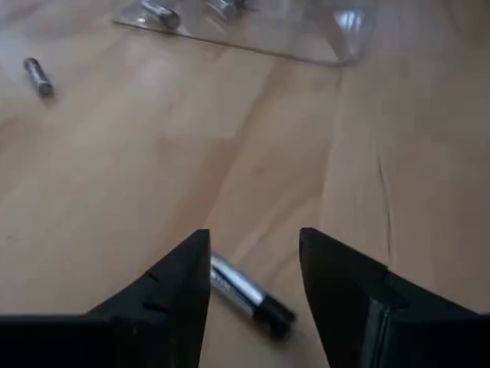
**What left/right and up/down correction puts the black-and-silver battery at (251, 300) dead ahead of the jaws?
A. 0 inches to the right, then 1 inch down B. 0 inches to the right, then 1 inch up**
A

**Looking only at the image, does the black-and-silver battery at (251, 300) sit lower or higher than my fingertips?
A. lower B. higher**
A

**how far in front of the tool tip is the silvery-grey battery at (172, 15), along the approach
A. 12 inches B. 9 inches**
B

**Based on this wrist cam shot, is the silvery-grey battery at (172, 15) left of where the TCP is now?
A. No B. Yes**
B

